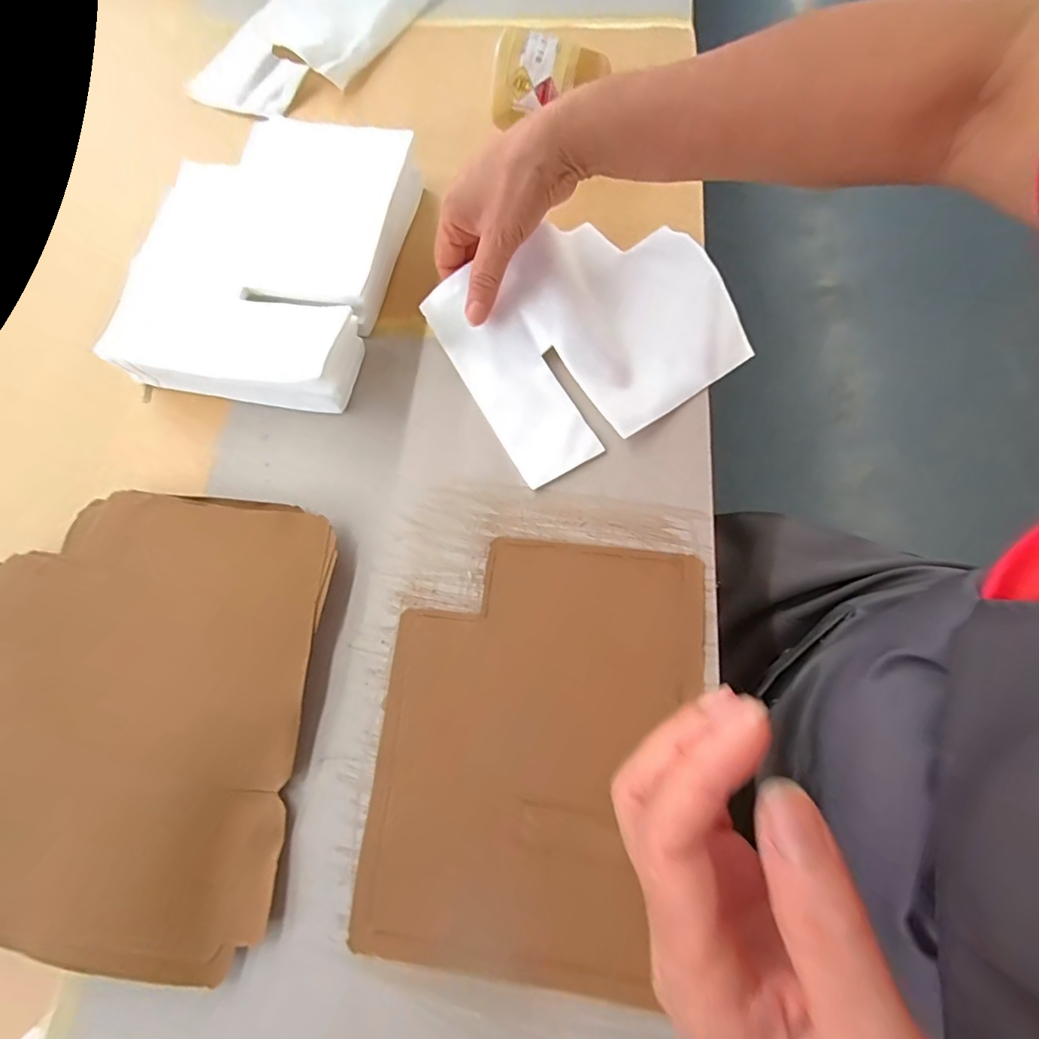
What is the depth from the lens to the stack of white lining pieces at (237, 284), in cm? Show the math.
Opposite edges: (314, 122), (216, 397)
True size across the line of sight ≈ 23.2 cm
Size in the image = √((314 - 216)² + (397 - 122)²) = 292 px
Focal length ≈ 490 px
Depth = focal length × true size / size in the image = 490 × 23.2 / 292 = 38.9 cm
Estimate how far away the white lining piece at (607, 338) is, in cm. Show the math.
Opposite edges: (469, 393), (708, 256)
True size across the line of sight ≈ 21.2 cm
Size in the image = √((708 - 469)² + (393 - 256)²) = 275 px
Depth = focal length × true size / size in the image = 490 × 21.2 / 275 = 37.8 cm
